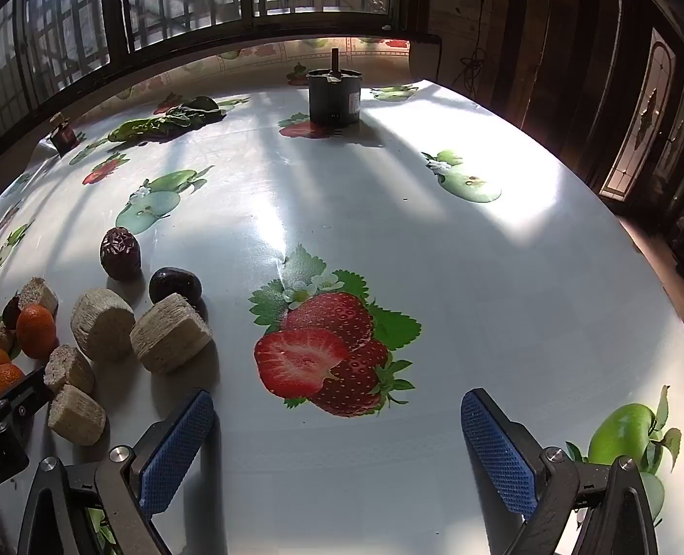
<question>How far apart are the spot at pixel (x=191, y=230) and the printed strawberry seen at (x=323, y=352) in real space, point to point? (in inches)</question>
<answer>4.9</answer>
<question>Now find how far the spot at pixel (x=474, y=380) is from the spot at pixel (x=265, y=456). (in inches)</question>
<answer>3.6</answer>
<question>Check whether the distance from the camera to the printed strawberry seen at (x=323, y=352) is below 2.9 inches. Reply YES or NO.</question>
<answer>NO</answer>
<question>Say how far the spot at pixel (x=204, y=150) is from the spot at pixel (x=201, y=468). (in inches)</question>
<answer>11.2</answer>
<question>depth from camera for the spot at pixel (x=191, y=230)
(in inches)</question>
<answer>7.0</answer>
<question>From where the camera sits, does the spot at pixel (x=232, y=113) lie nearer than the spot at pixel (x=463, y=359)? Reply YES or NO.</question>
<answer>NO</answer>
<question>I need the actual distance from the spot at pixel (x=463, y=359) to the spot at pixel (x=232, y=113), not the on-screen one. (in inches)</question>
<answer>15.8</answer>
